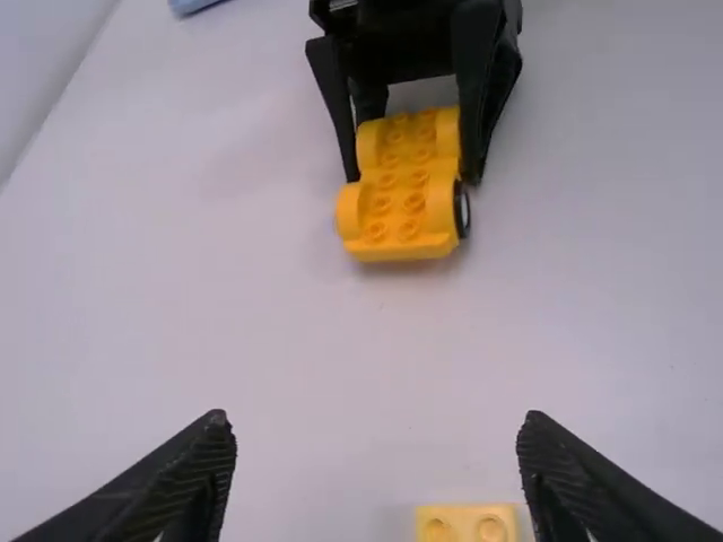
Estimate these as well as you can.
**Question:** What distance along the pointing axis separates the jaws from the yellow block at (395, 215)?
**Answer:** Approximately 13 cm.

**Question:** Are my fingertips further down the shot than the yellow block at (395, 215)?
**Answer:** Yes.

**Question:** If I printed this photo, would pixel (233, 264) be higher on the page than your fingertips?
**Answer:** Yes.

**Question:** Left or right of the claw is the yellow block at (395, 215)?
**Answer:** Right.

